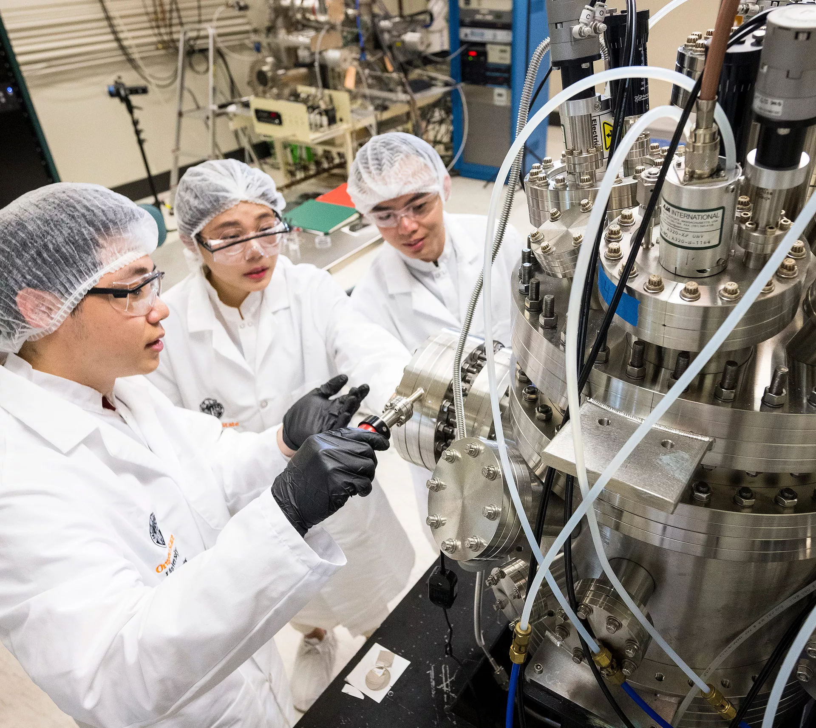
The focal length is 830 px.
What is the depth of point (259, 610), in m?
0.990
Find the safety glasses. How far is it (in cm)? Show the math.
Pixel: (246, 243)
Endpoints: (205, 249), (288, 232)
Apparent size = √((288 - 205)² + (249 - 232)²) = 85 px
Real size ≈ 16.5 cm
Depth = focal length · real size / apparent size = 830 · 16.5 / 85 = 161.1 cm
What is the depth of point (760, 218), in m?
0.689
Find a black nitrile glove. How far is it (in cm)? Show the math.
Pixel: (326, 475)
Endpoints: (283, 512), (376, 433)
Apparent size = √((376 - 283)² + (512 - 433)²) = 122 px
Real size ≈ 15.3 cm
Depth = focal length · real size / apparent size = 830 · 15.3 / 122 = 104.1 cm
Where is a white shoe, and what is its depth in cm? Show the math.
Pixel: (313, 669)
Endpoints: (298, 709), (330, 629)
Apparent size = √((330 - 298)² + (709 - 629)²) = 86 px
Real size ≈ 18.9 cm
Depth = focal length · real size / apparent size = 830 · 18.9 / 86 = 182.4 cm
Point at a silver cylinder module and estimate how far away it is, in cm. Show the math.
Pixel: (697, 222)
Endpoints: (689, 277), (724, 165)
Apparent size = √((724 - 689)² + (277 - 165)²) = 117 px
Real size ≈ 9.5 cm
Depth = focal length · real size / apparent size = 830 · 9.5 / 117 = 67.4 cm
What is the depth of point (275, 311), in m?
1.728
